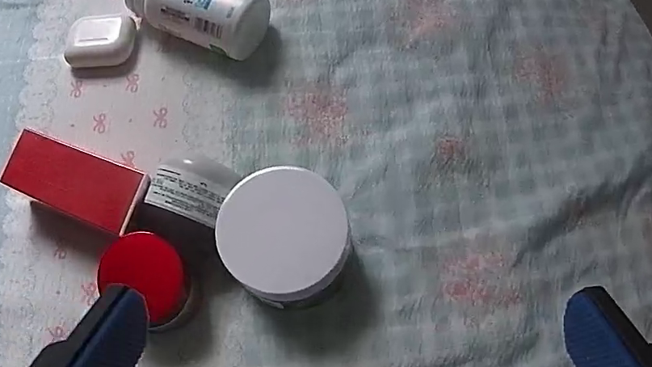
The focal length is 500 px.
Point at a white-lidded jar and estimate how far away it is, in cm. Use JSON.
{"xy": [283, 232], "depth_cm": 24.3}
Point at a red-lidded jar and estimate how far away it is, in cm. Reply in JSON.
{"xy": [141, 267], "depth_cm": 24.8}
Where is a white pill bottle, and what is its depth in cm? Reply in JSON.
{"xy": [202, 10], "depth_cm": 31.0}
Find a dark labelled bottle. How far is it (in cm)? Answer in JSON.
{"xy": [186, 191], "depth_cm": 25.7}
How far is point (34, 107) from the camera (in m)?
0.325
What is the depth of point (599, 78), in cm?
34.3
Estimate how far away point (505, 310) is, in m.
0.271
